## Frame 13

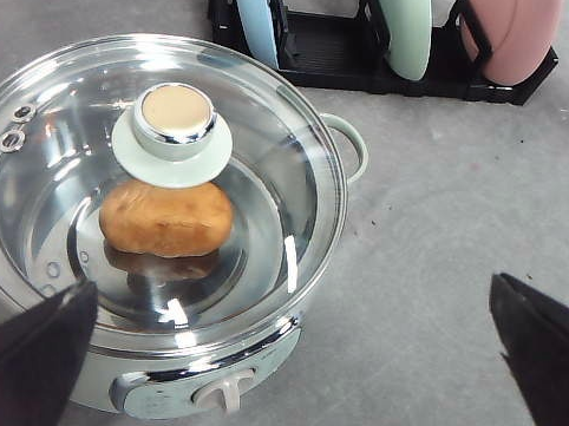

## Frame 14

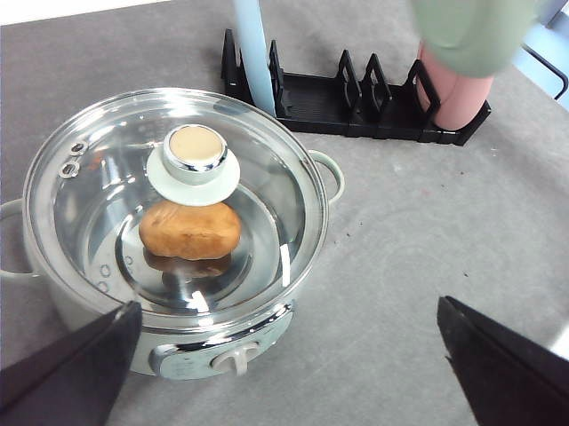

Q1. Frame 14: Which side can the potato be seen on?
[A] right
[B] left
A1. B

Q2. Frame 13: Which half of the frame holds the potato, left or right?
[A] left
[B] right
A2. A

